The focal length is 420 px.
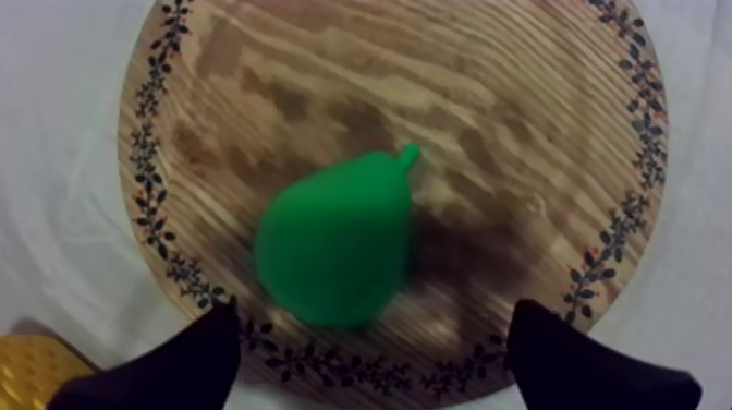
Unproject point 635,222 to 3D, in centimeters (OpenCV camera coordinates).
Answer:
(15.7, 0.8, 20.9)

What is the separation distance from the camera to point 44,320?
0.869 ft

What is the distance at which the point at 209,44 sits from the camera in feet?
0.761

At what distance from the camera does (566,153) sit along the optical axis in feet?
0.699

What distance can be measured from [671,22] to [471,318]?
231 millimetres

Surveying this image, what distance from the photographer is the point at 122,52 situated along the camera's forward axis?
24.7 cm

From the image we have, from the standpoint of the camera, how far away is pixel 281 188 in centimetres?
23.3

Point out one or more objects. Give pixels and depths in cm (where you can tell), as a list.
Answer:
- pear (331, 251)
- wooden board (513, 131): 21.7 cm

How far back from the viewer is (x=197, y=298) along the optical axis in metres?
0.242

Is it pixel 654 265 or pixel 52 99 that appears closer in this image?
pixel 654 265

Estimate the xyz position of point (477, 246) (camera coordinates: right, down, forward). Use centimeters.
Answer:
(6.1, 2.1, 22.3)

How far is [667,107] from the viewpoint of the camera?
204 mm

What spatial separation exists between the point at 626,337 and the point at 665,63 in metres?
0.173

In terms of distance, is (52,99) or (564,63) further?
(52,99)

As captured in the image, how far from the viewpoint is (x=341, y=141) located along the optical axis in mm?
228

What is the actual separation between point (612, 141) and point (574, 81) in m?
0.040

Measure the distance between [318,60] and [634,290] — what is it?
233 millimetres

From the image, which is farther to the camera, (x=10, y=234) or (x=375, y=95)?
(x=10, y=234)
